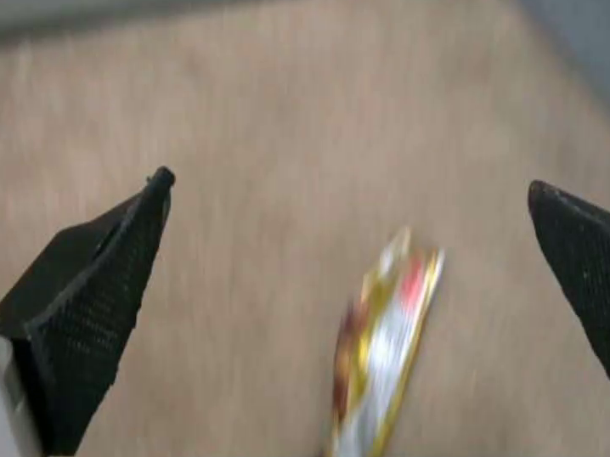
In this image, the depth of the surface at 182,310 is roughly 14.4 inches.
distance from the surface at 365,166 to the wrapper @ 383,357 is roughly 7.1 inches
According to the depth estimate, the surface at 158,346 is 13.8 inches from the camera.
